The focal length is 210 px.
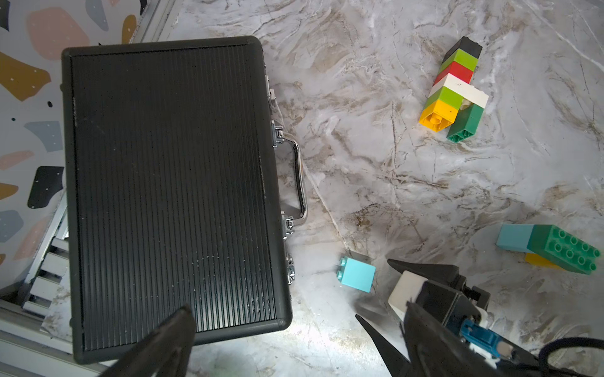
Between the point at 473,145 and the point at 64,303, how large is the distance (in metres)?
0.576

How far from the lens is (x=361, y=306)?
28.0 centimetres

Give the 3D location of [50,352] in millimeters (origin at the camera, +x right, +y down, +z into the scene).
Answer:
(-286, 169, 243)

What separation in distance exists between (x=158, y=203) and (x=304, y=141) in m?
0.186

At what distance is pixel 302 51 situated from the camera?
0.306 meters

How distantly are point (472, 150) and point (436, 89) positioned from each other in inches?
3.98

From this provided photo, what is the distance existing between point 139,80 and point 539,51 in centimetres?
57.7

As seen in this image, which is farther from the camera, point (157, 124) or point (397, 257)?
point (397, 257)

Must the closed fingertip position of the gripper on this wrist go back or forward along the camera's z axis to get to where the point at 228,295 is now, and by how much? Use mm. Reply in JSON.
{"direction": "forward", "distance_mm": 109}

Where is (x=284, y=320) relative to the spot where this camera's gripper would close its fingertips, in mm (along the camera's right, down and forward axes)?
(-14, 65, 116)

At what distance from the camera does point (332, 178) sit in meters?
0.293

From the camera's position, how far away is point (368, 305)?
28.1cm

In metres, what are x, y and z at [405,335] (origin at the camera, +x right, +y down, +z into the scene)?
(0.047, 0.057, 0.093)

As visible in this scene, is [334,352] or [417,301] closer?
[417,301]

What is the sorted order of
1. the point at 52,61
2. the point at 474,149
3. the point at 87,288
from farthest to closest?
the point at 474,149
the point at 52,61
the point at 87,288

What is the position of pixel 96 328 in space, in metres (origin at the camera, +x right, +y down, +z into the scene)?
(-0.184, 0.112, 0.193)

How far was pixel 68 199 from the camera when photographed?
20.1 cm

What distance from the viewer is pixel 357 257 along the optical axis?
0.286 metres

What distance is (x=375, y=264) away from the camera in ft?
0.941

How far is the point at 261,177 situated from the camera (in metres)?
0.220

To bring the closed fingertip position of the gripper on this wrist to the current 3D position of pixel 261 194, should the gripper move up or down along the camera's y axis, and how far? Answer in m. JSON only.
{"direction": "up", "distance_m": 0.051}

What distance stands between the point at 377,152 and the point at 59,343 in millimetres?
453

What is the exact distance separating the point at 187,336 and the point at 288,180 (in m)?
0.215

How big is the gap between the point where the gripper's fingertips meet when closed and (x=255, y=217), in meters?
0.132

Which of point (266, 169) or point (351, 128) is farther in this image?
point (351, 128)

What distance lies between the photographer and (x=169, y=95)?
21.8 cm

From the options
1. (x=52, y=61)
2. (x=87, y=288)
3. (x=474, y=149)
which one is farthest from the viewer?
(x=474, y=149)
